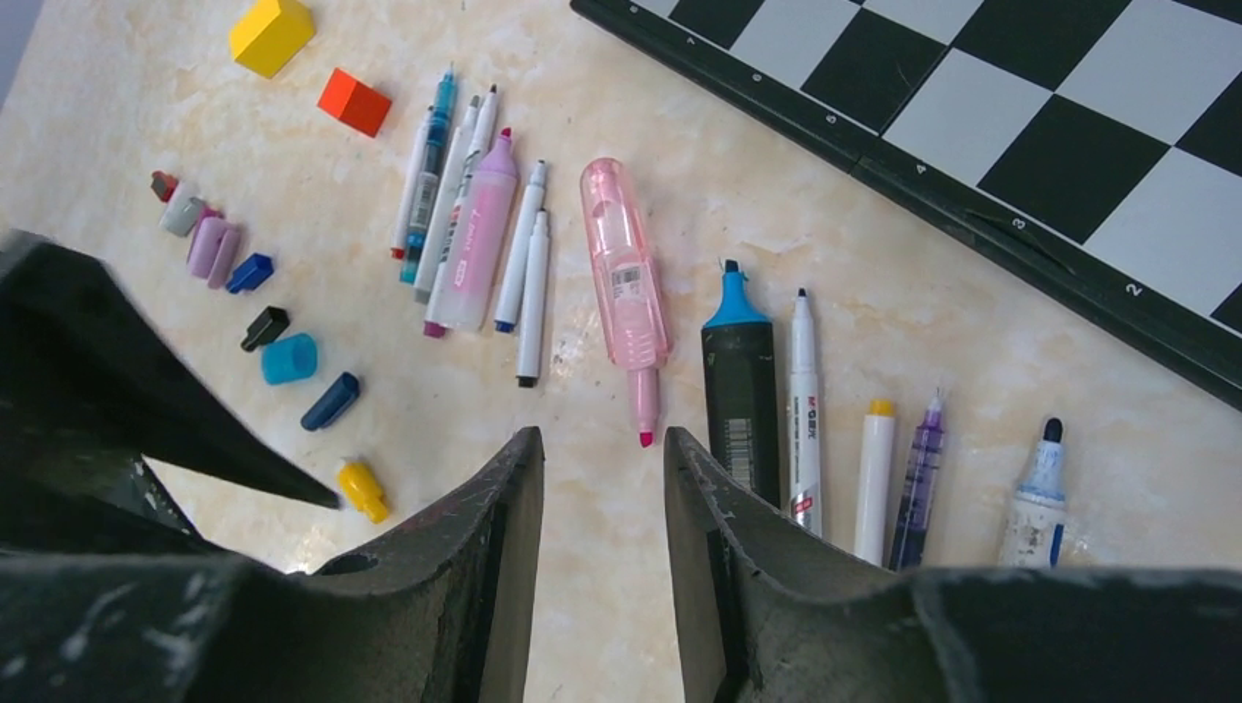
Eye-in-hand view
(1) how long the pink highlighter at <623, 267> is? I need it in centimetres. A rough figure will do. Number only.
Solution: 11
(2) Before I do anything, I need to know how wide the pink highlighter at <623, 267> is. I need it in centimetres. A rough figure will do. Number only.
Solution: 3
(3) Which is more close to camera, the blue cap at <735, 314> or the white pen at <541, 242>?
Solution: blue cap
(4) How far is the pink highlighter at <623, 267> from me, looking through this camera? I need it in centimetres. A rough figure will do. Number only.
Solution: 26
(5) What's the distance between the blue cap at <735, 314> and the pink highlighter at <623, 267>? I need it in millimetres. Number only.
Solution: 51
